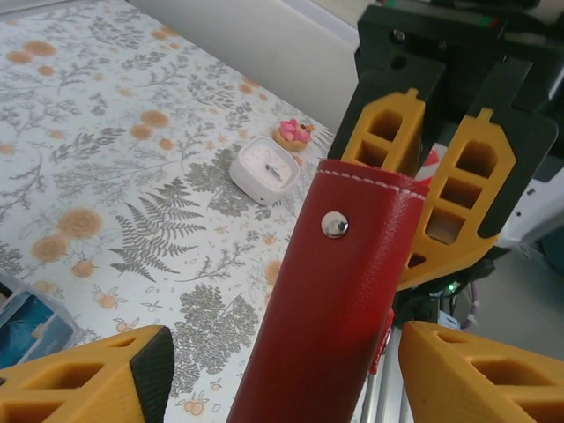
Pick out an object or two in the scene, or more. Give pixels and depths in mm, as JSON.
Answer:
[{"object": "white clock", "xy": [264, 167], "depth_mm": 507}]

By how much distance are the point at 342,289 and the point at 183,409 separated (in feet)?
0.96

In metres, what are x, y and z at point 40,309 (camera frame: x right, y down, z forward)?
(-0.192, 0.079, 0.277)

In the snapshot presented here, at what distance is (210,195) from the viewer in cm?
47.9

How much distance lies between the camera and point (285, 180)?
1.693 ft

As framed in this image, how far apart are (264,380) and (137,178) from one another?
0.41 metres

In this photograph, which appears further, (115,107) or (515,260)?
(515,260)

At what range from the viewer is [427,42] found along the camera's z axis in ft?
0.40

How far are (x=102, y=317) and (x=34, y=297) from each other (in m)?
0.07

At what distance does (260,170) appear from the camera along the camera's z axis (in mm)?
498

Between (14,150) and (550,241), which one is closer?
(14,150)

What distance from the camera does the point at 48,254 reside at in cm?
34.5

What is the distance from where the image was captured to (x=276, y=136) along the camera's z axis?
2.013 feet

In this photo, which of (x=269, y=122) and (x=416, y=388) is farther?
(x=269, y=122)

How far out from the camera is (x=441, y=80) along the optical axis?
0.12 meters

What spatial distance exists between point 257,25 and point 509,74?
742 mm

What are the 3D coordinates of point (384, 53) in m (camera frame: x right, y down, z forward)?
(0.042, -0.063, 0.136)

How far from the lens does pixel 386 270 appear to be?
0.278 feet
